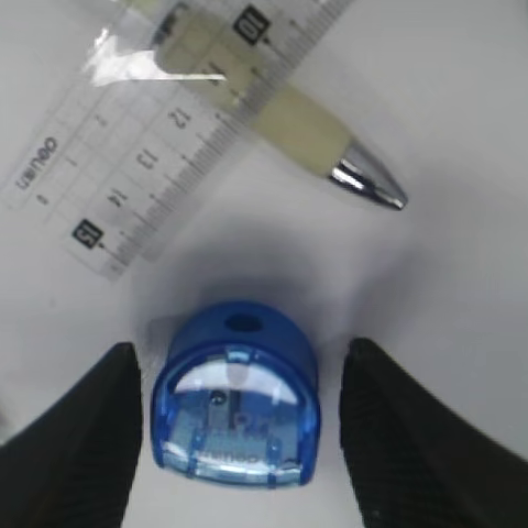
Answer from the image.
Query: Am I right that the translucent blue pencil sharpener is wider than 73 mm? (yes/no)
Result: No
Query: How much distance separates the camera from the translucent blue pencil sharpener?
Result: 113 mm
